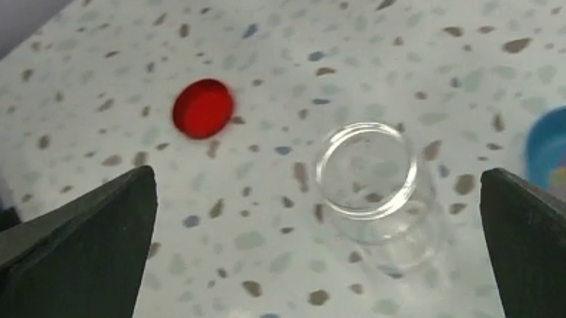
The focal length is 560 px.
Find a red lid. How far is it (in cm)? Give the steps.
Position in the image: (200, 107)
Opposite edges: (180, 132), (227, 85)
Size in pixels = sqrt((227 - 180)**2 + (132 - 85)**2) = 66 px
Actual size ~ 6.5 cm
Distance = focal length * actual size / size in pixels = 560 * 6.5 / 66 = 55.2 cm
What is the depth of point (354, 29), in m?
0.561
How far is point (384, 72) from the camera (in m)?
0.523
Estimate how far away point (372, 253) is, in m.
0.439
